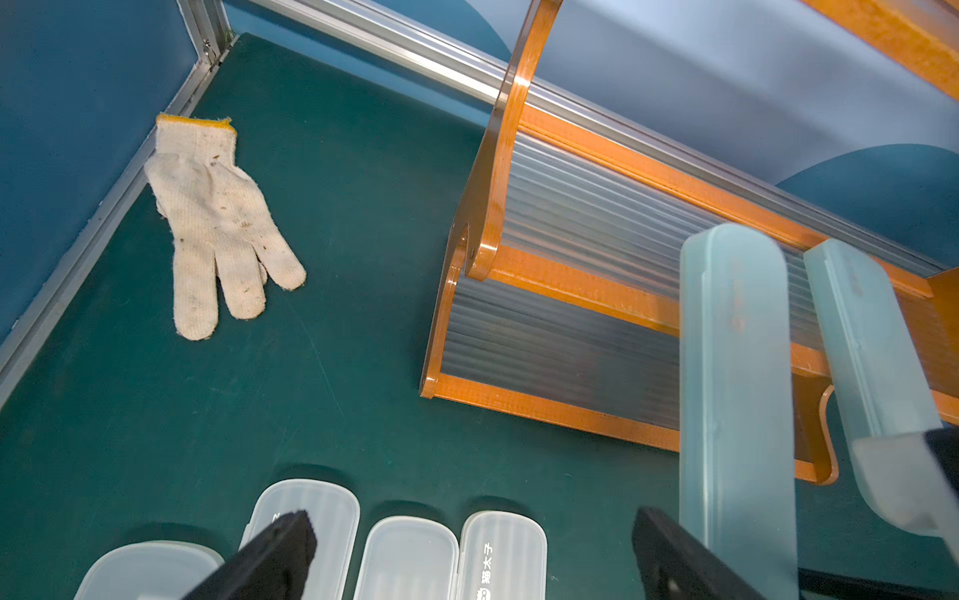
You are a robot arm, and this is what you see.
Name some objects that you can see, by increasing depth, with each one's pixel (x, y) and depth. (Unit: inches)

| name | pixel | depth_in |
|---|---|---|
| orange wooden shelf | [474, 249] | 7.6 |
| clear plastic container | [155, 570] | 8.5 |
| clear plastic container | [333, 511] | 9.9 |
| clear plastic container | [410, 558] | 10.1 |
| clear plastic container | [503, 555] | 10.7 |
| white cotton glove | [222, 224] | 11.8 |

